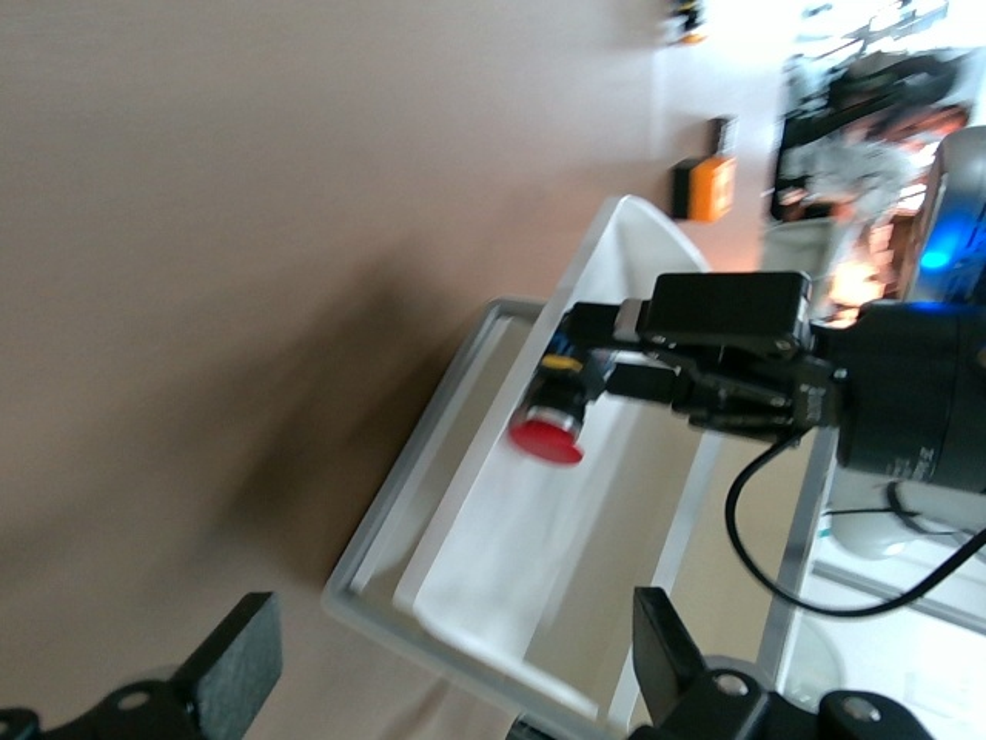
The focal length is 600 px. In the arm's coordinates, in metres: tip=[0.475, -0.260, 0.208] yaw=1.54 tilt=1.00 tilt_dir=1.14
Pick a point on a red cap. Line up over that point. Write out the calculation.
Red cap: at (546, 440)
Where the gripper would land: (97, 409)
Offset right in the picture ≈ 0.139 m
Offset up in the picture ≈ -0.034 m
Picture right, in the arm's axes = (cos(yaw), sin(yaw)) = (cos(1.54), sin(1.54)) = (0.031, 1.000)
Picture up, in the arm's axes = (-sin(yaw), cos(yaw)) = (-1.000, 0.031)
Move = offset right × picture right + offset up × picture up = 0.139 × (0.031, 1.000) + (-0.034) × (-1.000, 0.031) = (0.038, 0.138) m
Target = tip + move = (0.475, -0.260) + (0.038, 0.138) = (0.513, -0.122) m
Length of the move = √(0.038² + 0.138²) = 0.143 m
Already lined up (within 0.02 m)? 0.143 ≥ 0.02, so no
